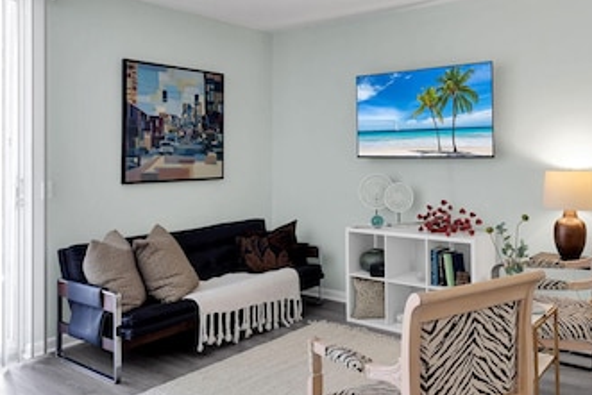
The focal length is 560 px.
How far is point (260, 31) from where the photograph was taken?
213 inches

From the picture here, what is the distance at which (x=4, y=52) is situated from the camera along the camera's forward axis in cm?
378

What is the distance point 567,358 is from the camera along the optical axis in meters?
3.59

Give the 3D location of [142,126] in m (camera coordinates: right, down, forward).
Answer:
(-1.17, -0.57, 4.49)

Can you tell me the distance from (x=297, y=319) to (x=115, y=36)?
2.58m

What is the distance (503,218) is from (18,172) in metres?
3.35

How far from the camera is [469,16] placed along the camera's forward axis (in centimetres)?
415

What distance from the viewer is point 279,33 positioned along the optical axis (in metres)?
5.48

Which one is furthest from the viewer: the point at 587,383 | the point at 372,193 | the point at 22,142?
the point at 372,193

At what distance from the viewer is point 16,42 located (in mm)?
3818

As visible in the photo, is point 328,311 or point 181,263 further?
point 328,311

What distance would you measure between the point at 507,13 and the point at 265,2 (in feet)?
6.13

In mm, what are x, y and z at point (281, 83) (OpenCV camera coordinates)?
(-126, -1131, 5497)

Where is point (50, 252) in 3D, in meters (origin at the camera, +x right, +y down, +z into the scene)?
(-1.64, 0.36, 4.09)

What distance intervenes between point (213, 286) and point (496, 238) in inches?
82.6

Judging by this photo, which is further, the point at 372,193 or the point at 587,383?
the point at 372,193

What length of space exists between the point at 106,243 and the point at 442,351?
107 inches

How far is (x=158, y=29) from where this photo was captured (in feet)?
15.0

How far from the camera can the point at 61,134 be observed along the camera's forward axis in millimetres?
4085

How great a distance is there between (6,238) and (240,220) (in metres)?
1.97

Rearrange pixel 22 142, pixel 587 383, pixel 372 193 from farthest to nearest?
pixel 372 193 → pixel 22 142 → pixel 587 383

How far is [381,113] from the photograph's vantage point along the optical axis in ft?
15.2

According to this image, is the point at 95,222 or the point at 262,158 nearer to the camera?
the point at 95,222
